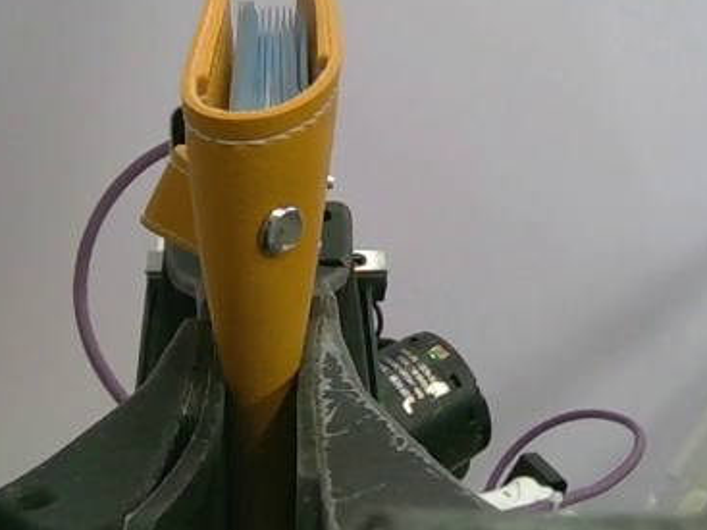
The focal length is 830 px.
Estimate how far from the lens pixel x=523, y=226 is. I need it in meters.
Approximately 0.795 meters
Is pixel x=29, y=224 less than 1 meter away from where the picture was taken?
Yes
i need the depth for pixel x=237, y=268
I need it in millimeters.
Approximately 103 millimeters
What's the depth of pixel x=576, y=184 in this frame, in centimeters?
Approximately 79.3 centimeters
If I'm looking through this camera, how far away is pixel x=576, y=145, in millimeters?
Approximately 787 millimeters
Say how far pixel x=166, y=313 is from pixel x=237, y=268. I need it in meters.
Approximately 0.153 meters
